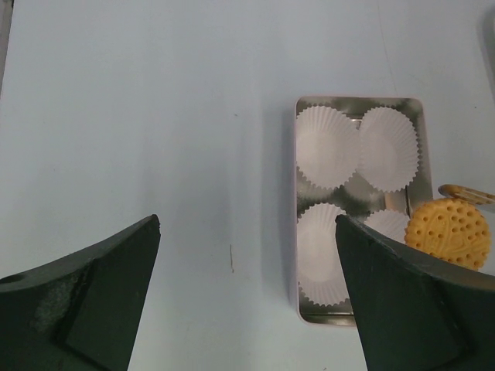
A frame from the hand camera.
**Along the line the hand is pointing, how far ahead of the fingertips does the tray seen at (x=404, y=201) lie?**
About 3.2 in

**How far does the tray sit to either side of the jaws?**
Right 5.6 in

**Whether the dotted yellow cookie is to the gripper's right. Answer yes or no.**
Yes

